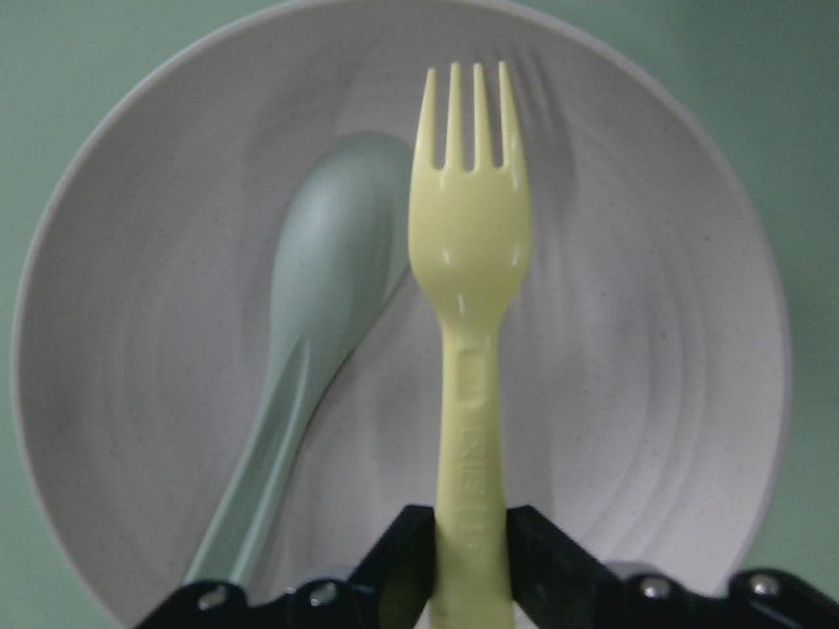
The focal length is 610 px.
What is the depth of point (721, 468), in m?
0.162
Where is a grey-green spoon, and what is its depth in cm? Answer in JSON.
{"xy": [333, 262], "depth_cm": 16.0}
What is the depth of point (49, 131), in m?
0.174
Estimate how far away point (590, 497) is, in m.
0.178
